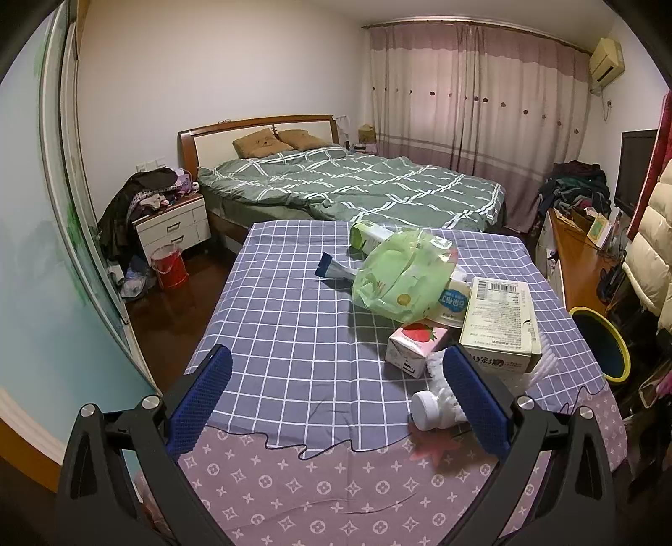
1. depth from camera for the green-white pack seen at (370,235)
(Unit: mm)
462
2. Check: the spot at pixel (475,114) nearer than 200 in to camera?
yes
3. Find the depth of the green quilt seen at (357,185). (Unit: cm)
151.9
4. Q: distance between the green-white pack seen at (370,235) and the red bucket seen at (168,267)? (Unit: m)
1.573
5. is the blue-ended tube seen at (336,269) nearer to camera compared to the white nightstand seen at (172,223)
yes
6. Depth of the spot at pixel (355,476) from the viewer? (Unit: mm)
180
